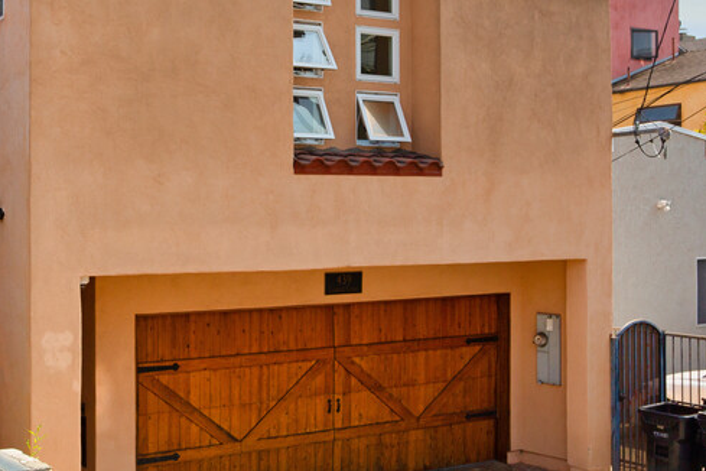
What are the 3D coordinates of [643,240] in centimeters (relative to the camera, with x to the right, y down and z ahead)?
(451, 4, 1744)

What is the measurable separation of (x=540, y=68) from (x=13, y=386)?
713cm

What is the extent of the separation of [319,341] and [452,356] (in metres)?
2.06

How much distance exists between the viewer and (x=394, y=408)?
13395 millimetres

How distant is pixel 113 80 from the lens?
9406 mm

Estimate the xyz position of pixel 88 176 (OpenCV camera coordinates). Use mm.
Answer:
(-2353, -514, 9283)

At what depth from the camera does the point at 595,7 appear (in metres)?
13.3

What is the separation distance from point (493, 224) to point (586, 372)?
7.48 ft

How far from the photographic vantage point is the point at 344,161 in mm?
10944

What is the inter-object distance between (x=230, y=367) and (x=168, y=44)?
13.0 feet

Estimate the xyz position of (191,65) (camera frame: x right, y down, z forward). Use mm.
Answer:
(-1522, -1599, 9854)

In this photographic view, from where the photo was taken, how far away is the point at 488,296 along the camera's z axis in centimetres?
1422

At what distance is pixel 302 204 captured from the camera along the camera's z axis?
1071cm

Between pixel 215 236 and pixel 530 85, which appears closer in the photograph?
pixel 215 236

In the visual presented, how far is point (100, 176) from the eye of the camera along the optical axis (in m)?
9.36

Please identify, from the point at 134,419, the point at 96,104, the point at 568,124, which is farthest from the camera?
the point at 568,124

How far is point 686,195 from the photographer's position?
1821 cm

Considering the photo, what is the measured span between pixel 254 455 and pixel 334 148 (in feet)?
11.8

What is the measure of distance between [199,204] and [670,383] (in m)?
7.98

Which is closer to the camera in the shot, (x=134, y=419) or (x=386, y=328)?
(x=134, y=419)

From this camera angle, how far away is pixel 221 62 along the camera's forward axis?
10.1m

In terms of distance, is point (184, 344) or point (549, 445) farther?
point (549, 445)

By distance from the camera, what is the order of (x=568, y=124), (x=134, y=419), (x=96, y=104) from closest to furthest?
(x=96, y=104)
(x=134, y=419)
(x=568, y=124)
